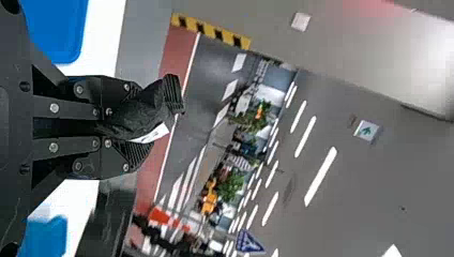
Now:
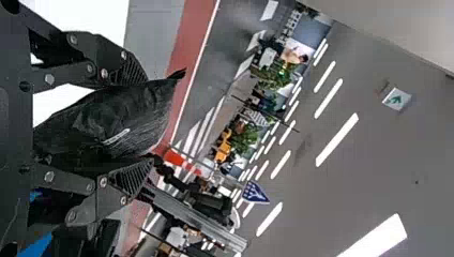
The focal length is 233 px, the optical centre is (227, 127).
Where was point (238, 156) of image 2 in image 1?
[225, 205]
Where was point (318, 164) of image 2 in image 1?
[307, 203]
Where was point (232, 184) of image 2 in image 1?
[223, 237]
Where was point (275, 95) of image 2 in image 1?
[255, 139]
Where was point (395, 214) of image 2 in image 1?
[392, 246]
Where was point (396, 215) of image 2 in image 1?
[393, 247]
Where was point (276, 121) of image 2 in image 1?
[259, 164]
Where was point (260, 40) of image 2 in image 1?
[234, 88]
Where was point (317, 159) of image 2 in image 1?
[305, 197]
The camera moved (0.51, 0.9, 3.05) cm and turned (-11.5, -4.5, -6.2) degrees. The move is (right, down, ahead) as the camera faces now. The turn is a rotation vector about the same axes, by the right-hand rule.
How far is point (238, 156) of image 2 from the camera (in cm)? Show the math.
Same point in image 1: (225, 205)
Lens distortion: small
With the camera's turn undone = (225, 205) rotated by (11.5, 4.5, 6.2) degrees = (237, 156)
Parallax in x = 237 − 238 = -1 px, too small to triangulate
Depth by eye ≈ 843.6 cm
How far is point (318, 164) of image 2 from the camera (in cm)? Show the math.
Same point in image 1: (307, 203)
Lens distortion: small
With the camera's turn undone = (307, 203) rotated by (11.5, 4.5, 6.2) degrees = (318, 164)
Parallax in x = 318 − 318 = 0 px, too small to triangulate
Depth by eye ≈ 453.0 cm
